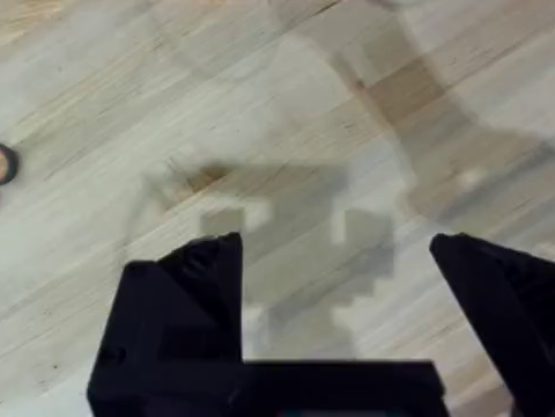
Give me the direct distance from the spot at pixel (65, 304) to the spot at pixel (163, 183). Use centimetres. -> about 16 cm
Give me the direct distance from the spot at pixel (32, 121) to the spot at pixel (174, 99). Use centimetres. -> about 14 cm
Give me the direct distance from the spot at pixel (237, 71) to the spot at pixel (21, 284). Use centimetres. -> about 31 cm
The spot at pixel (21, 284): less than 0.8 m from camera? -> yes
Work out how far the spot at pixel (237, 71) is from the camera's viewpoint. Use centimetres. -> about 43 cm
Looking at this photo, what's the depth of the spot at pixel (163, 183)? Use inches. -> about 16 in
